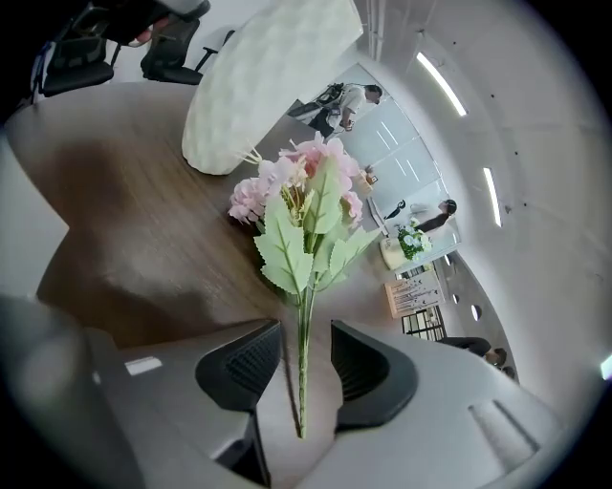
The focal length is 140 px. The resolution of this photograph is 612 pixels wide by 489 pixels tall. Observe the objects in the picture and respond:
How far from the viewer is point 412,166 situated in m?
2.60

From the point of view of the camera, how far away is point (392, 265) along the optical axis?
1.589 ft

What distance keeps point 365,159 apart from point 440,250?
127.76 inches

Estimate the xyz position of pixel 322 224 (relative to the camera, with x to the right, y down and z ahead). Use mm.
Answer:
(13, -17, 107)

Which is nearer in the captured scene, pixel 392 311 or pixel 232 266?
pixel 232 266

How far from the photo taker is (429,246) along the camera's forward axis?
1.298 ft

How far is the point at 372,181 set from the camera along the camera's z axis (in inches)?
100.82

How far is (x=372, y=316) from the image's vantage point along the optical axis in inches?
9.34

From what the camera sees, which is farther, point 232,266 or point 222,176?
point 222,176

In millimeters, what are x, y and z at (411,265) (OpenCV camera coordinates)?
(3127, 523, 3690)

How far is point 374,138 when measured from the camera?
102.30 inches

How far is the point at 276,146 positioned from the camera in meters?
0.25

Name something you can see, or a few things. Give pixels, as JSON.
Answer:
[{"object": "vase", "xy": [268, 76]}, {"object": "thin green stem", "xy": [302, 363]}]

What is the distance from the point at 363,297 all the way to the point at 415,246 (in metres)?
0.32

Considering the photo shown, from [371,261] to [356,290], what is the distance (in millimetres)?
169

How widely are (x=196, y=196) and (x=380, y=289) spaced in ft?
1.27

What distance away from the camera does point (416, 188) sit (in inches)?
110.57

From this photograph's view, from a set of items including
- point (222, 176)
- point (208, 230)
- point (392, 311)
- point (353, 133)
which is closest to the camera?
point (208, 230)
